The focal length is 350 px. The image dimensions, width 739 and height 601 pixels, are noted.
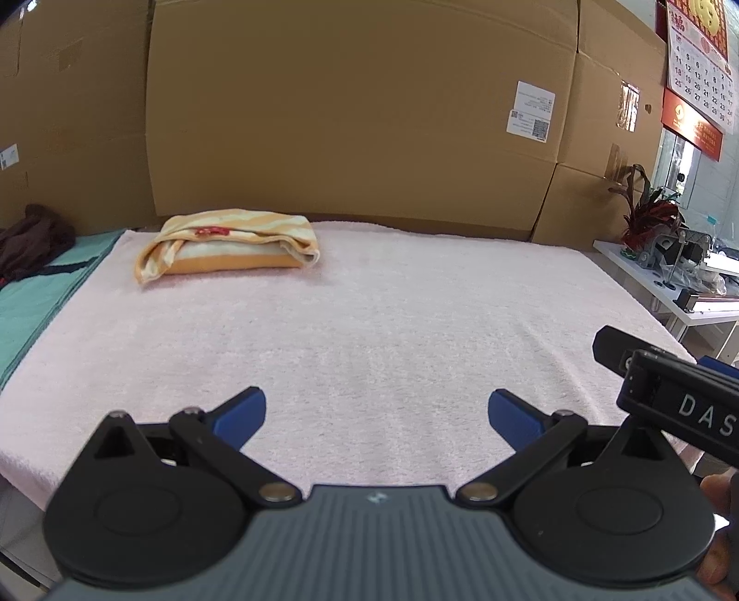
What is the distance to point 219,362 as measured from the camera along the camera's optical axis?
260 millimetres

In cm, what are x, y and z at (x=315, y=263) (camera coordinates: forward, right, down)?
(41.5, -8.0, -5.4)

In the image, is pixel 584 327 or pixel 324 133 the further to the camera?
pixel 324 133

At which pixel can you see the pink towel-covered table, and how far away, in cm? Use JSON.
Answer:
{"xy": [393, 324], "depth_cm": 33.0}

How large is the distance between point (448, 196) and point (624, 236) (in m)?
0.398

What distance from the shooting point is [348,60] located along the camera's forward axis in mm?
380

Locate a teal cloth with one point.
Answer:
[37, 305]

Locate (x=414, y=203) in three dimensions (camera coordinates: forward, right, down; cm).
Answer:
(52.7, 5.4, -16.4)

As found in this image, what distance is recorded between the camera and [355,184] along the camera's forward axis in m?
0.495

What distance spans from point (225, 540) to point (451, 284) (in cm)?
38.4

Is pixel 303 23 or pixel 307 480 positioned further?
pixel 303 23

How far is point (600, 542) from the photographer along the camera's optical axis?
0.039 metres

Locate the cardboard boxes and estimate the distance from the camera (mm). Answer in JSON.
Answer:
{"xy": [351, 116], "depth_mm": 430}

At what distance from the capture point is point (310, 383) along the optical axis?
25.5 cm

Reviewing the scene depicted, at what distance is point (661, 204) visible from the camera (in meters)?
0.467

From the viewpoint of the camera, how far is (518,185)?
0.525 metres

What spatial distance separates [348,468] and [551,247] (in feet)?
1.734

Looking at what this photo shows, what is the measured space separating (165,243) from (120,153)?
9.16 inches

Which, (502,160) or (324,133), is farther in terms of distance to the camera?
(502,160)

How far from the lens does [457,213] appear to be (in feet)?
1.794
